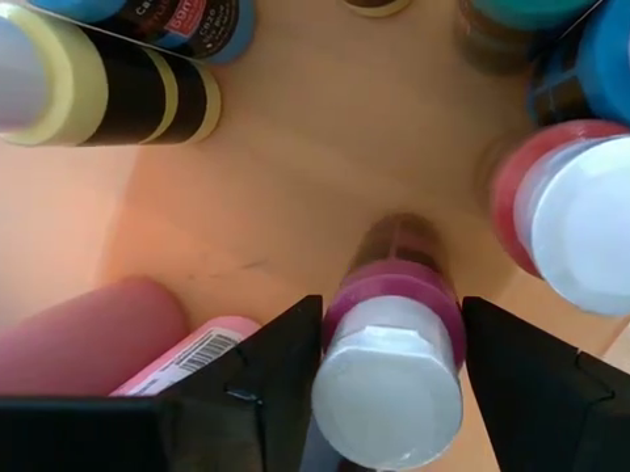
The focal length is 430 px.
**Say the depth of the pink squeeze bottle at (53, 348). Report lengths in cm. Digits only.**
14.7

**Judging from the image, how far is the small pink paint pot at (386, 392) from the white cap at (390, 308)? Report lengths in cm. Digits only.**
1.7

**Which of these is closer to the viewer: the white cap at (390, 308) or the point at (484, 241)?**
white cap at (390, 308)

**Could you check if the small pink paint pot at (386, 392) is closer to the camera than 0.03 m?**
No.

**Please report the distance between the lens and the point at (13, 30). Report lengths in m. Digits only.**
0.098

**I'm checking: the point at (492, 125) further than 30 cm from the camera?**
No.

